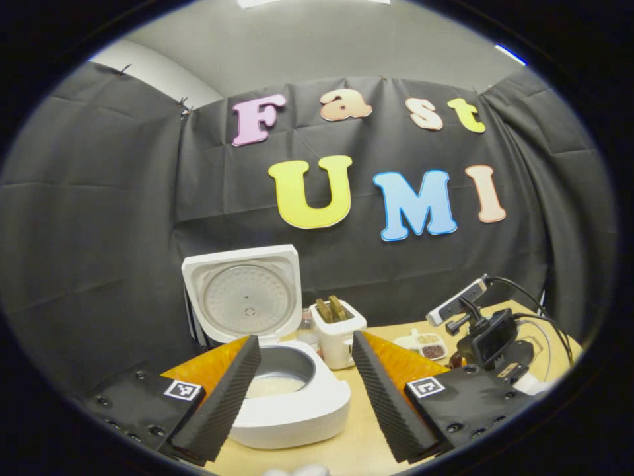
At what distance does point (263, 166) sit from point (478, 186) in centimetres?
107.5

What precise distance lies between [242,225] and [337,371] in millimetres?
770

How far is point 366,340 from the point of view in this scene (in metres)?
0.125

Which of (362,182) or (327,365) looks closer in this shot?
(327,365)

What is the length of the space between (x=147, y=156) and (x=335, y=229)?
39.60 inches

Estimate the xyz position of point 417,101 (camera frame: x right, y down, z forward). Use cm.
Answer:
(57.4, -85.6, 83.6)

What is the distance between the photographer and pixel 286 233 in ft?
2.937

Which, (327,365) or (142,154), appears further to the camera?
(142,154)

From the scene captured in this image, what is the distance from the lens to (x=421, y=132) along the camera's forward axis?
0.846m

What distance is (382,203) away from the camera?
86.6cm

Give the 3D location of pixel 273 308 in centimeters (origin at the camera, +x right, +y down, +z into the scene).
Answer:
(-10.3, 19.4, 47.8)

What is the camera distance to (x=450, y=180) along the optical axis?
832mm

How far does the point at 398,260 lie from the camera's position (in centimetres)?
85.9

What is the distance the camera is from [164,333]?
0.675 metres

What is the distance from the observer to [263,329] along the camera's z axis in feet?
1.574

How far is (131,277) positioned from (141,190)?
0.450 metres

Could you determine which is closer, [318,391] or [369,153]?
[318,391]
